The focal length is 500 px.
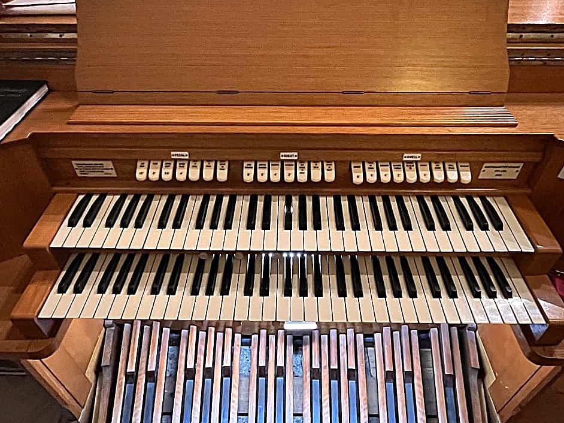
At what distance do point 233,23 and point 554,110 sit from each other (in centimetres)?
81

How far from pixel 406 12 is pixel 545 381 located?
41.8 inches

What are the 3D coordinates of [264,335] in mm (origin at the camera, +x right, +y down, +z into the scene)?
(-62, 435, 1740)

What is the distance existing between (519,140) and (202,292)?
2.69 feet

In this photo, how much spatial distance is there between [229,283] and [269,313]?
0.14m

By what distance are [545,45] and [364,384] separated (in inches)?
44.8

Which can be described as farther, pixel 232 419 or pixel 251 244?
pixel 232 419

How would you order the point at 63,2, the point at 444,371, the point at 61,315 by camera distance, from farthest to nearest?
the point at 444,371, the point at 63,2, the point at 61,315

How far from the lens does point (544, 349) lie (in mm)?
1157

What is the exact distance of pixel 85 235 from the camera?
1140mm

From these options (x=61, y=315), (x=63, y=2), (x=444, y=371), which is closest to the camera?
(x=61, y=315)

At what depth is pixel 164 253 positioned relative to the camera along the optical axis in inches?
47.8

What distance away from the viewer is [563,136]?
1.12 metres

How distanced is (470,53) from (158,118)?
2.49 feet

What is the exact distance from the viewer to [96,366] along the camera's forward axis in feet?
5.68

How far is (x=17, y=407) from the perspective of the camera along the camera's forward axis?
176 cm

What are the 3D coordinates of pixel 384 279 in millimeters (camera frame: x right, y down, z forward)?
(247, 163, 1185)

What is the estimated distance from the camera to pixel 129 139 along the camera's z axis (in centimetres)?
118

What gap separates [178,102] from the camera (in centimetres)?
122

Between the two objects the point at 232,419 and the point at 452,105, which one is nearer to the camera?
the point at 452,105

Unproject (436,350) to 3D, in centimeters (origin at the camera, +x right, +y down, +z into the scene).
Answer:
(54, 48, 171)

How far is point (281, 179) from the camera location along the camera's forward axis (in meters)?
1.21

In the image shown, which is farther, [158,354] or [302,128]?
[158,354]
